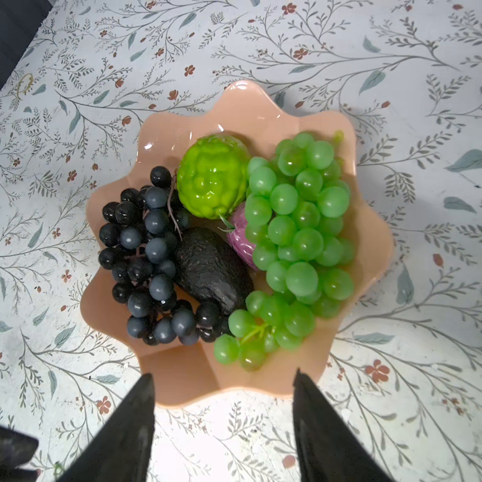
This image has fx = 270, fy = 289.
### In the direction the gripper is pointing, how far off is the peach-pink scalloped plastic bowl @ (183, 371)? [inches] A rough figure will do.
about 3 in

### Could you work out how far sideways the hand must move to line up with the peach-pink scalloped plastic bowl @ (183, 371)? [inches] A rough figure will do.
1 in left

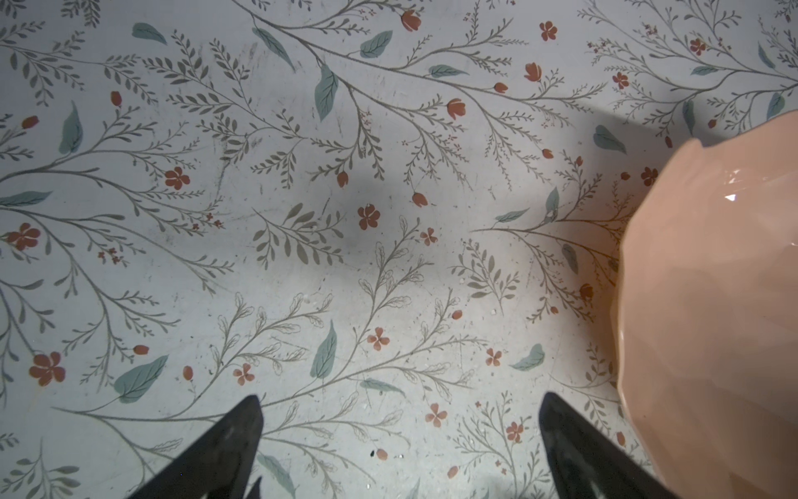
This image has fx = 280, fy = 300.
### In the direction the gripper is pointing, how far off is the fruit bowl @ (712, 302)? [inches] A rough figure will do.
about 5 in

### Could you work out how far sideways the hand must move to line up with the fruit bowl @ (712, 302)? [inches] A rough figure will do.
10 in right

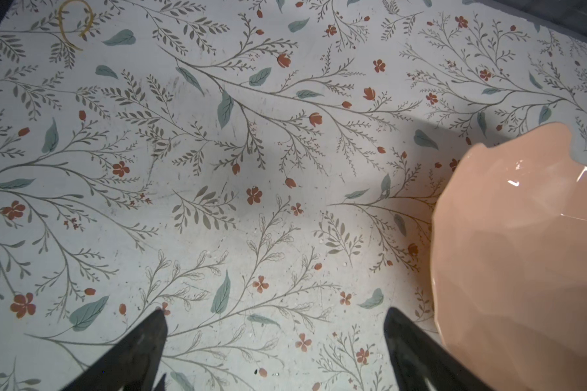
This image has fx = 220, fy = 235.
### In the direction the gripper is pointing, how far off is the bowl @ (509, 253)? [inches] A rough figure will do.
about 5 in

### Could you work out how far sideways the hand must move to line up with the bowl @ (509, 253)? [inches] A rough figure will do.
10 in right

